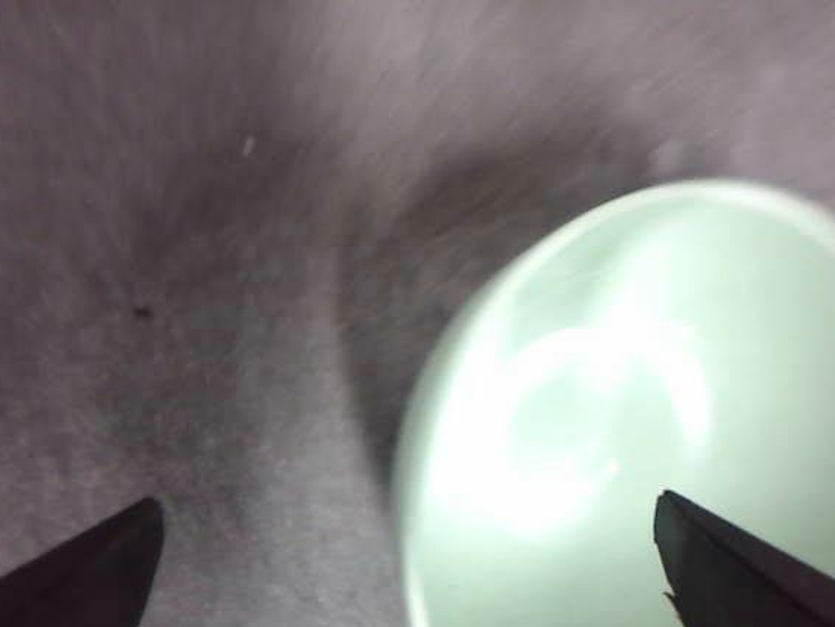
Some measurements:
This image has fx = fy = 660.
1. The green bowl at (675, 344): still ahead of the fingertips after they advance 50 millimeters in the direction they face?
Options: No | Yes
Yes
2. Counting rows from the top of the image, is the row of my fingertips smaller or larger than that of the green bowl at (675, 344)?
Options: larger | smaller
larger
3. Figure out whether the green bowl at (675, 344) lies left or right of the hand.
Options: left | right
right
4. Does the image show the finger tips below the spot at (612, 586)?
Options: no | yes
no
